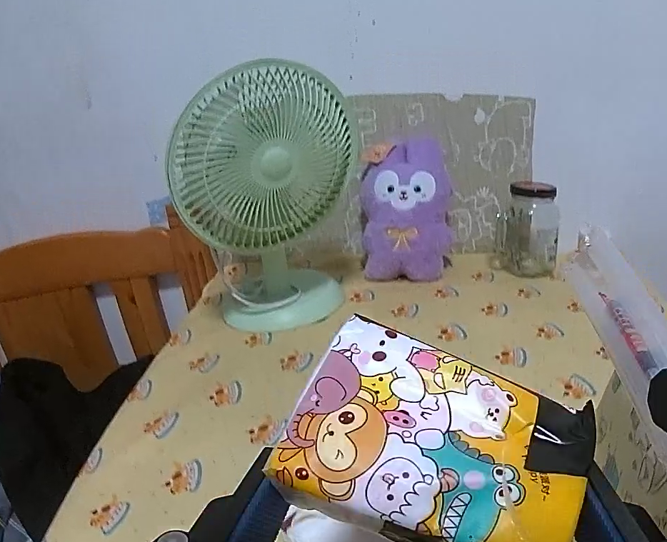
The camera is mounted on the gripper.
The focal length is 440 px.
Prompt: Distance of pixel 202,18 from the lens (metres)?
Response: About 0.648 metres

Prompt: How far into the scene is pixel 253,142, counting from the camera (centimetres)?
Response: About 44.6 centimetres

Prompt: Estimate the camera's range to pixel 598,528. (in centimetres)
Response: About 6.7 centimetres

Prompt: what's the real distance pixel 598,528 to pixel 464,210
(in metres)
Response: About 0.706 metres

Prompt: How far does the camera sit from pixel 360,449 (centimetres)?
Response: About 9.2 centimetres

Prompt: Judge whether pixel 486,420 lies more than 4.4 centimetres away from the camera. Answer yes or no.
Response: Yes

